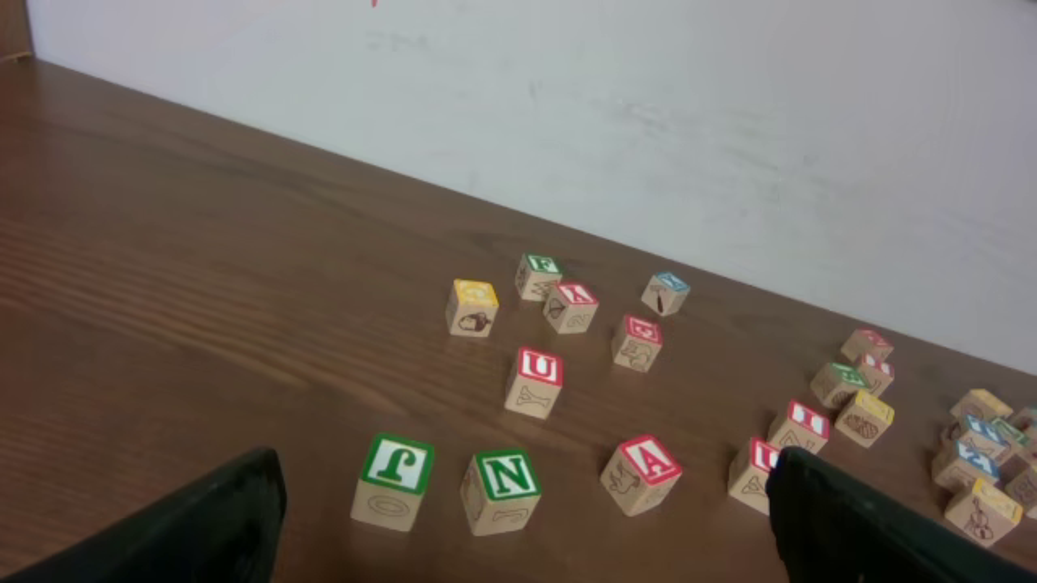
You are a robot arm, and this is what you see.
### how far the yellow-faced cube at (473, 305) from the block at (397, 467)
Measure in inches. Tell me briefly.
Approximately 6.2 inches.

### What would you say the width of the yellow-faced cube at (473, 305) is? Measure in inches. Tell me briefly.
Looks like 1.4 inches.

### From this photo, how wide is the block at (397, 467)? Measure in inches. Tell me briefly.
It measures about 1.2 inches.

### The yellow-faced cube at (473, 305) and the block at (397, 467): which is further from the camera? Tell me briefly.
The yellow-faced cube is more distant.

